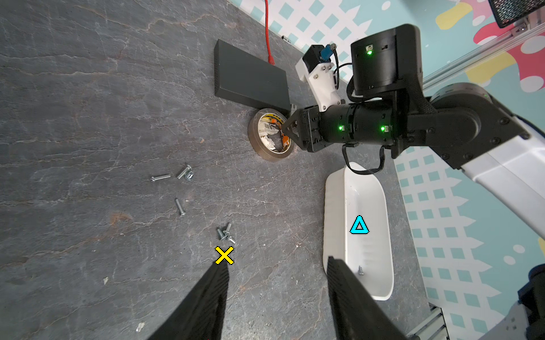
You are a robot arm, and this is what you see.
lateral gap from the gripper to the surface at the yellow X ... 71 mm left
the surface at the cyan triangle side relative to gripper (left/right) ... Right
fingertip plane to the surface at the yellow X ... 124 mm
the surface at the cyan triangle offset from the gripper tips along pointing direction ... 299 mm
